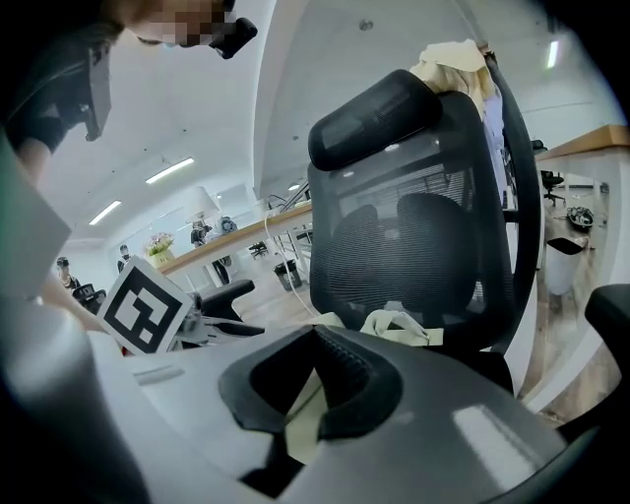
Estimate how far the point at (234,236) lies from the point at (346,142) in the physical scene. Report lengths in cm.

47.8 cm

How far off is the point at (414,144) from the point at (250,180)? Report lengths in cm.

459.7 cm

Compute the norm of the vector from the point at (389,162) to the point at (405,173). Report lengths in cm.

5.1 cm

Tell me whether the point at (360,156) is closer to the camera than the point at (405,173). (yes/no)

No

